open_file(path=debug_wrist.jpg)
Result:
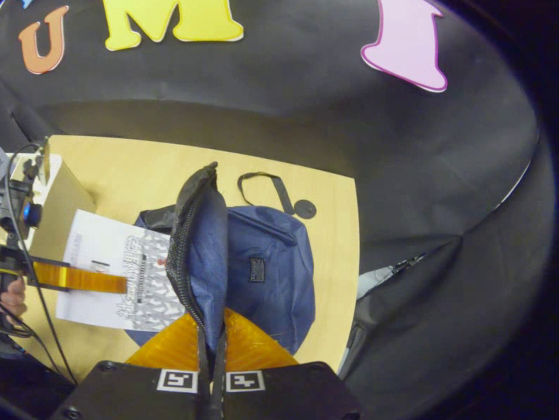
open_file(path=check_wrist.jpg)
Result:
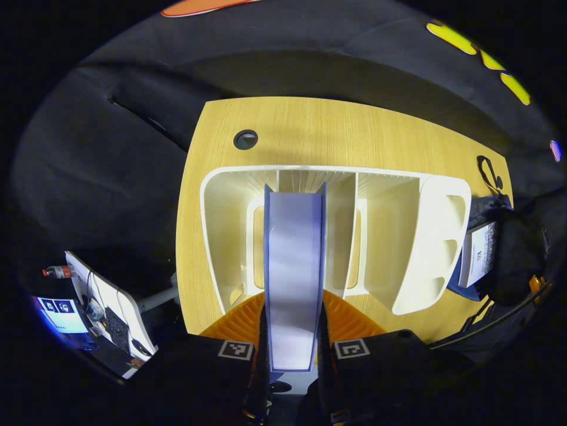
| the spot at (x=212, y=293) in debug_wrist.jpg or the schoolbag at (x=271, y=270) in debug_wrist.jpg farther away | The schoolbag at (x=271, y=270) in debug_wrist.jpg. |
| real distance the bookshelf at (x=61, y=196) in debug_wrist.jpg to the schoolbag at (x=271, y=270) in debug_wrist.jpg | 18.2 inches. |
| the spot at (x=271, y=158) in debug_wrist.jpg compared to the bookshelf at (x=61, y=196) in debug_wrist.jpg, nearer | The bookshelf at (x=61, y=196) in debug_wrist.jpg. |
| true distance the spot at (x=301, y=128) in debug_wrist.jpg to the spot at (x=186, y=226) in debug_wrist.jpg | 18.0 inches. |
